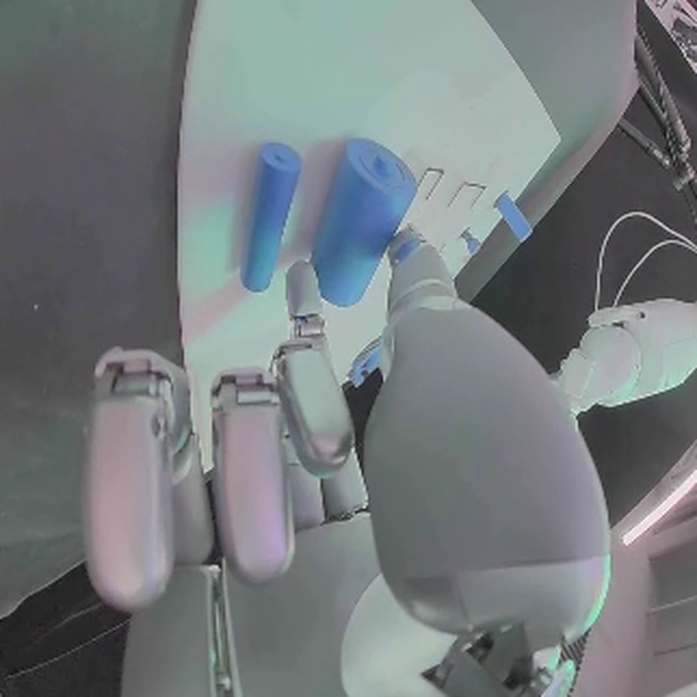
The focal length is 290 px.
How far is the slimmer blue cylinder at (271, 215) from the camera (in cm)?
9.8
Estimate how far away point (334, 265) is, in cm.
12.5
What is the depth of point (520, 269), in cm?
70.3
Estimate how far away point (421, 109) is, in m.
0.116
